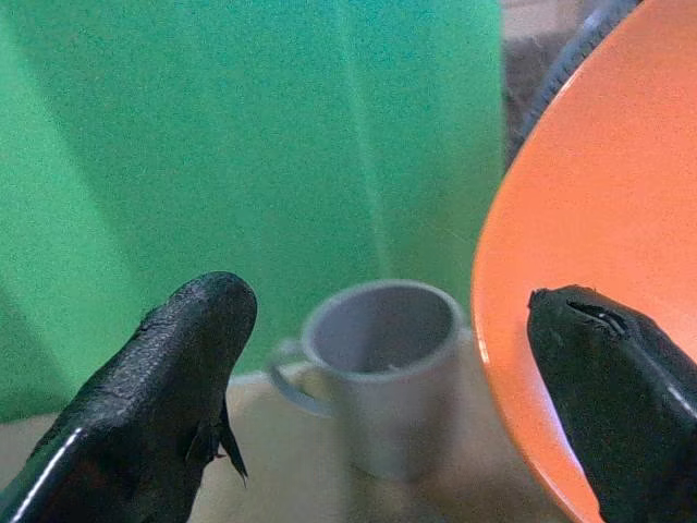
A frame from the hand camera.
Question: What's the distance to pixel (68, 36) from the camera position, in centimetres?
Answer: 24.0 cm

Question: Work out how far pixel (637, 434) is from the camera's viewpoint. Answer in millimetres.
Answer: 67 mm

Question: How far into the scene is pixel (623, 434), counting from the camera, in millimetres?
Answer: 70 mm

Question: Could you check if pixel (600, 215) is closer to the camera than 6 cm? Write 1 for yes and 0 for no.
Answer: 0

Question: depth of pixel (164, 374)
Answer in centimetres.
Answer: 6.5 cm

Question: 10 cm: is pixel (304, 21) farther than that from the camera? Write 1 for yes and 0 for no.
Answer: 1

